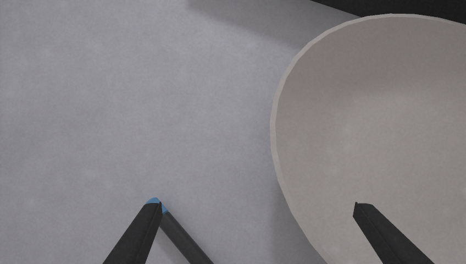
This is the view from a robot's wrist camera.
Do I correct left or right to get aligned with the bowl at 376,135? right
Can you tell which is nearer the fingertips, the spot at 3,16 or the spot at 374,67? spot at 374,67
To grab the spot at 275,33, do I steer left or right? right
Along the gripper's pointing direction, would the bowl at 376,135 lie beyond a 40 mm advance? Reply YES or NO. YES
